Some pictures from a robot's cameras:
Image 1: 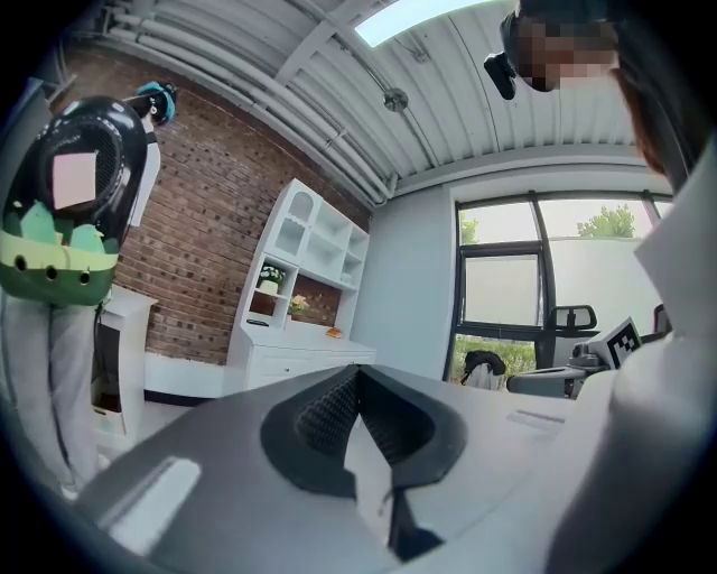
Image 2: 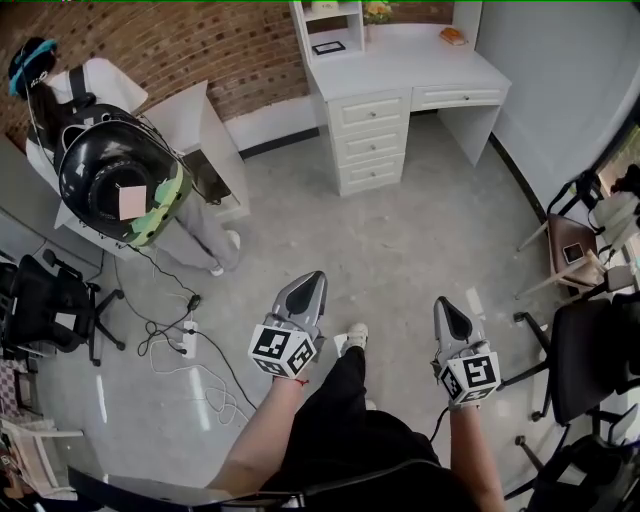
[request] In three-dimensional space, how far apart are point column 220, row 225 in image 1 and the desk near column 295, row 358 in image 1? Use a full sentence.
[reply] Point column 220, row 225 in image 1 and the desk near column 295, row 358 in image 1 are 1.11m apart.
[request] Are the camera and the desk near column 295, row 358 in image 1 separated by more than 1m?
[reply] no
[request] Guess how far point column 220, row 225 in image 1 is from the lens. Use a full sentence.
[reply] Along the camera's viewing axis, point column 220, row 225 in image 1 is 1.03m out.
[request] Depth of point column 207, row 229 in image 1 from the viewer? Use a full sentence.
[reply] The camera is separated from point column 207, row 229 in image 1 by 0.96m.
